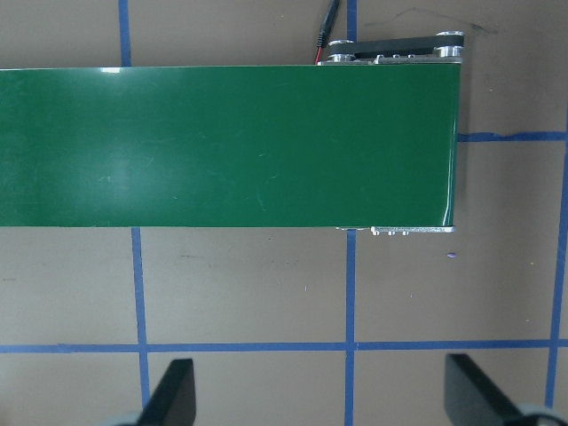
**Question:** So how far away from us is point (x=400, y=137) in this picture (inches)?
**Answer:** 15.0 inches.

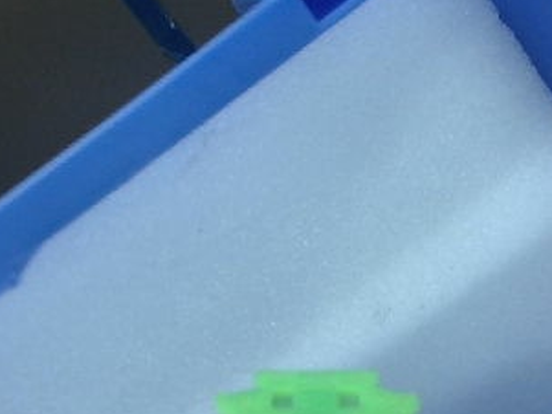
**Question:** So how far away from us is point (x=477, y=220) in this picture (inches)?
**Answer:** 10.7 inches.

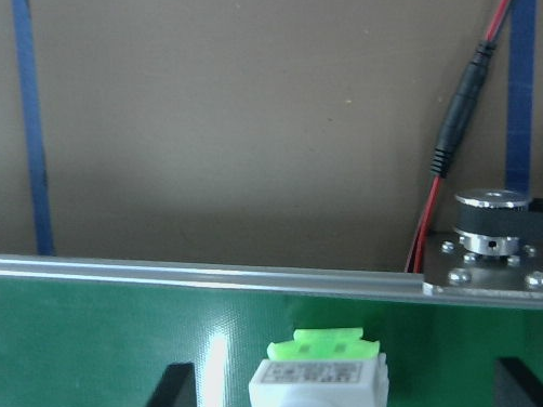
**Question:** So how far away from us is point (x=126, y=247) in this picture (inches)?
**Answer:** 10.7 inches.

